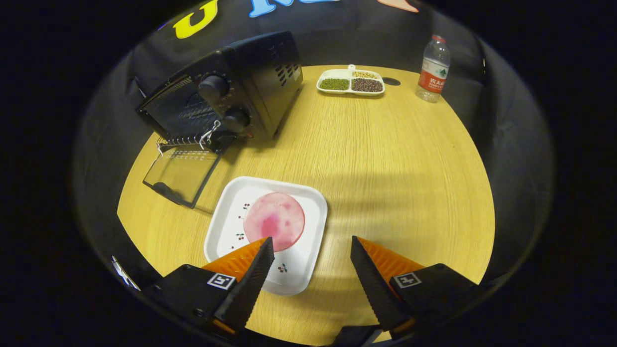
How much distance separates the camera from the wooden table at 390,181? In m, please. Return JSON. -> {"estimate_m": 0.182}
Which of the black toaster oven at 230,86 and the square white plate at 225,226 is at the greater distance from the camera? Return JSON. -> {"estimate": "square white plate"}
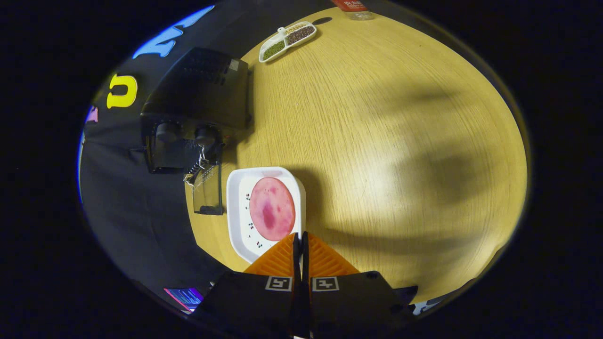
How much distance separates the camera from the white square plastic tray at 236,206? In m, please. Return JSON. -> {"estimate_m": 0.214}
Which of the black toaster oven at 195,106 and the round wooden table at 386,141 is at the greater distance from the camera? Return JSON. -> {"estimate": "black toaster oven"}
